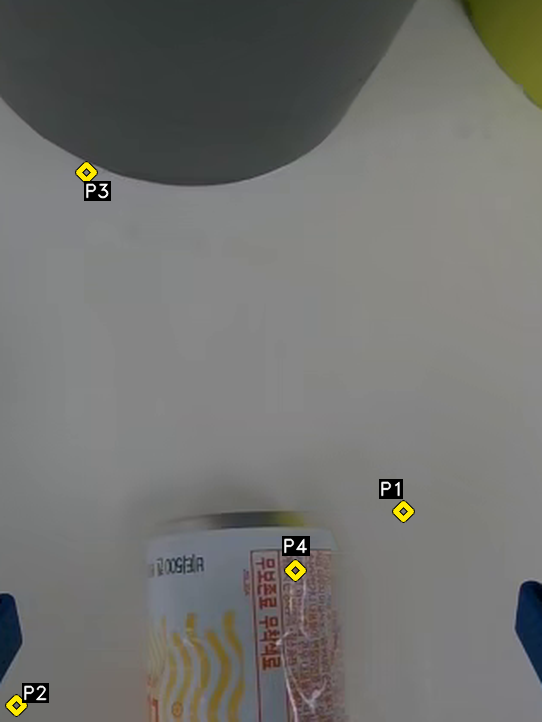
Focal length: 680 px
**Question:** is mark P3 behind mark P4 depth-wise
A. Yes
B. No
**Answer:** A

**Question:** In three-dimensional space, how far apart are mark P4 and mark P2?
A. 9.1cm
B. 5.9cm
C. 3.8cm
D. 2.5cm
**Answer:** A

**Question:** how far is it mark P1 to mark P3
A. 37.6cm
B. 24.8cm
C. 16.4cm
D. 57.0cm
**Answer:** C

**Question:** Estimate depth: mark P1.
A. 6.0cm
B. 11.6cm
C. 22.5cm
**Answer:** C

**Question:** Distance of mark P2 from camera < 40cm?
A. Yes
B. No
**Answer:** A

